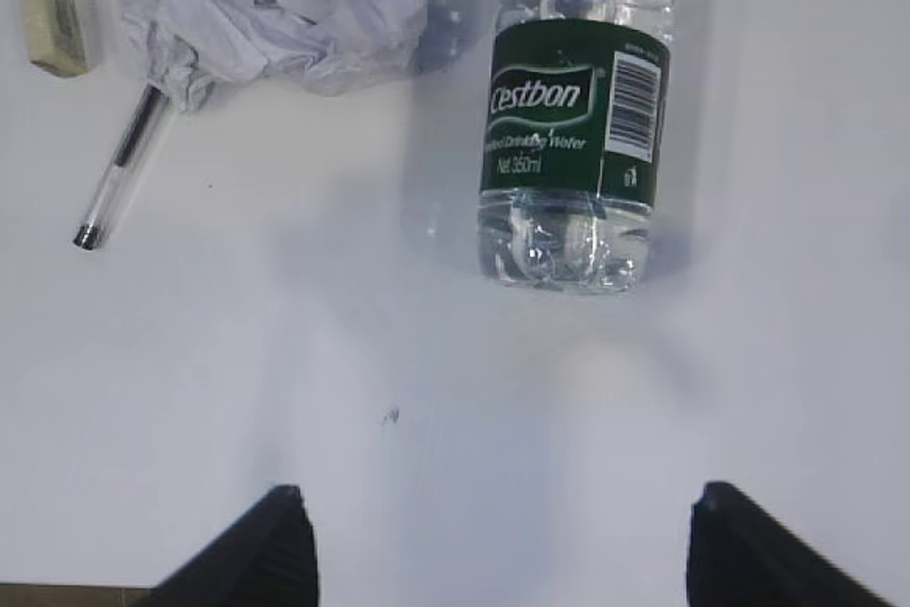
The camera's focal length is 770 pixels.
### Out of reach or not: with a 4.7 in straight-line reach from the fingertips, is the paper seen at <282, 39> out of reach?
Yes.

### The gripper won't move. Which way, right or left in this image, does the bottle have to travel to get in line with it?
Left.

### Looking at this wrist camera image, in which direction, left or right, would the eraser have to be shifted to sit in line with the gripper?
Right.

